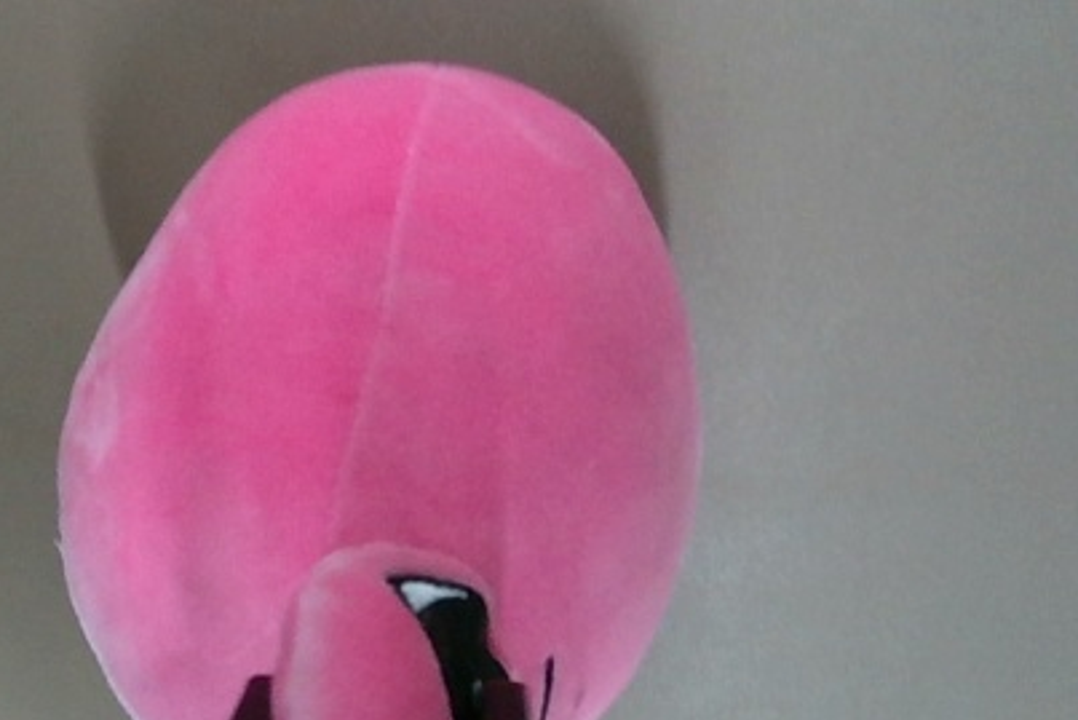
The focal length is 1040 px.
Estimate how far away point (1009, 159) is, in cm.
22.9
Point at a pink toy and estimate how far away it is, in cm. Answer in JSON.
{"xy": [394, 354], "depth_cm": 16.3}
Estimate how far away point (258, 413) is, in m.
0.166
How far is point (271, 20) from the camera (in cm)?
24.0
